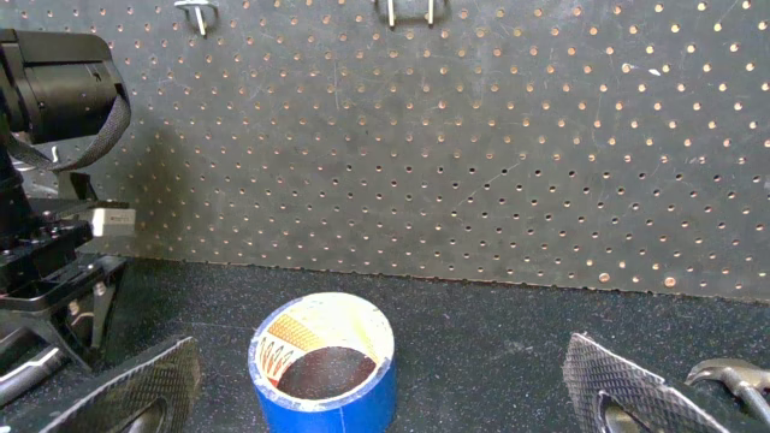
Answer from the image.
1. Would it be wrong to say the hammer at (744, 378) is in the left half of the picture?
yes
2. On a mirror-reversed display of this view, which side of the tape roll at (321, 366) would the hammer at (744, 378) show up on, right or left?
left
